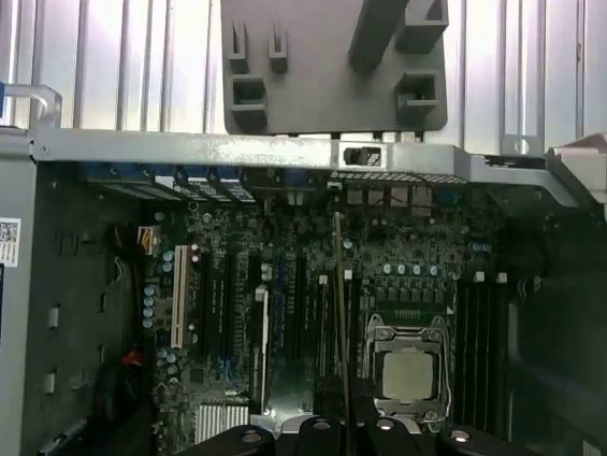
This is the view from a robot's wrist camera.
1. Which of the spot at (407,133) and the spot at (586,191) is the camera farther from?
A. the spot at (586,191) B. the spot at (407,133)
B. the spot at (407,133)
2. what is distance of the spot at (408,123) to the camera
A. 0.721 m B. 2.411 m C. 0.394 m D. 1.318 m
C. 0.394 m
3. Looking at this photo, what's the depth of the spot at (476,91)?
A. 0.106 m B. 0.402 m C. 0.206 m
B. 0.402 m
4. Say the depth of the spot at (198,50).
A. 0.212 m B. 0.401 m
B. 0.401 m
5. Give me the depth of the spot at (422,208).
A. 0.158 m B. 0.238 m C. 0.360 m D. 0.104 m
C. 0.360 m
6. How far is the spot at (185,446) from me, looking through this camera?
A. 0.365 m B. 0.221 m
A. 0.365 m
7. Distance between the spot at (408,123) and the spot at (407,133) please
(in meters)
0.010 m
